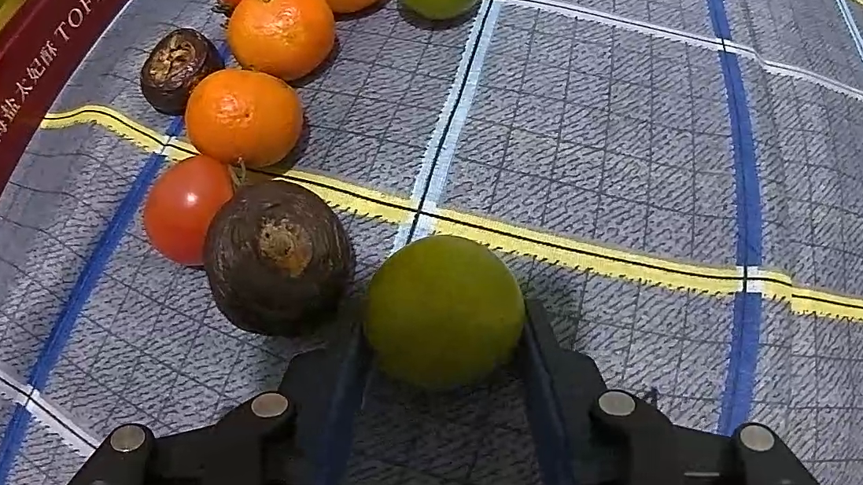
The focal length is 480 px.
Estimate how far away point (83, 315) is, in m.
0.13
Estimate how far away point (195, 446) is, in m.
0.07
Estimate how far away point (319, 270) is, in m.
0.12
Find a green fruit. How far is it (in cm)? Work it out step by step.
Pixel: (444, 313)
Endpoints: (372, 346), (514, 279)
Span in the image = √((514 - 372)² + (346 - 279)²) = 157 px
Actual span ≈ 3.4 cm
Distance from the camera = focal length · actual span / span in the image = 480 · 3.4 / 157 = 10.4 cm
